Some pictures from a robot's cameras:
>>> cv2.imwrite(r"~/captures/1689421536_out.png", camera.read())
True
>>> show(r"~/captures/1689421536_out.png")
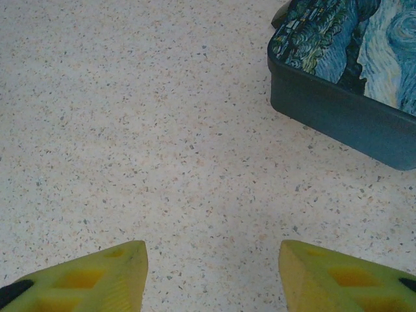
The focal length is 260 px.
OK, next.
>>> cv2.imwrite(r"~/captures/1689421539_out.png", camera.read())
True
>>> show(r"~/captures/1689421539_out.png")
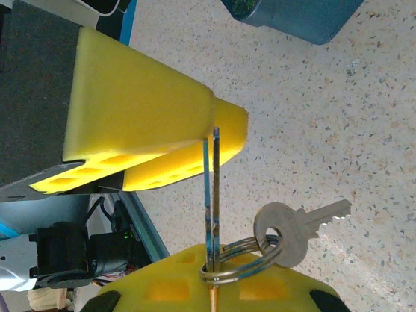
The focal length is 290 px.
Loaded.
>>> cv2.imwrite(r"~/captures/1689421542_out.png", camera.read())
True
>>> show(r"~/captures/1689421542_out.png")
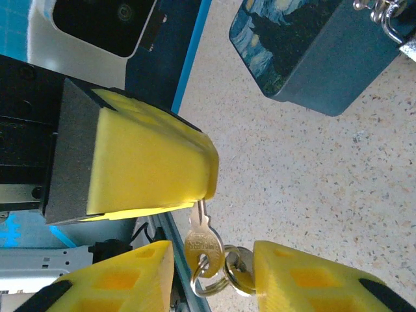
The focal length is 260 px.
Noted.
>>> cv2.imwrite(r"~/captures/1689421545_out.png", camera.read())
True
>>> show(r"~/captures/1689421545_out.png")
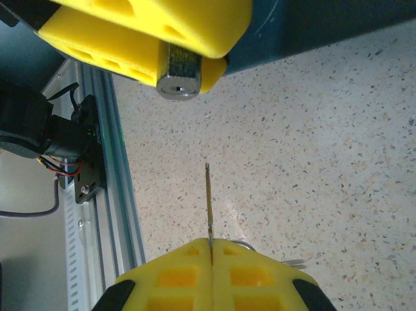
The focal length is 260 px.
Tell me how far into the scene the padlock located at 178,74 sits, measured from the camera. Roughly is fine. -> 68 mm
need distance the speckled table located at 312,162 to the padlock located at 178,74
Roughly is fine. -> 171 mm
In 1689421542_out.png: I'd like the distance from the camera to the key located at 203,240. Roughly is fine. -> 86 mm
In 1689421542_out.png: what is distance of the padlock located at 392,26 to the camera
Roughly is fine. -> 156 mm
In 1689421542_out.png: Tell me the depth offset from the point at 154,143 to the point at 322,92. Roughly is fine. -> 112 mm
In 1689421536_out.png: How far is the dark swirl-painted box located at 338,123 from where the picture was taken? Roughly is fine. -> 181 mm
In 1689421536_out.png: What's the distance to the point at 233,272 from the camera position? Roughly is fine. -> 202 mm
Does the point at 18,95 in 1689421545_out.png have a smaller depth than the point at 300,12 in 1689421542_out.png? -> no
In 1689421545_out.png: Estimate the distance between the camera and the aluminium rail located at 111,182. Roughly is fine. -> 373 mm
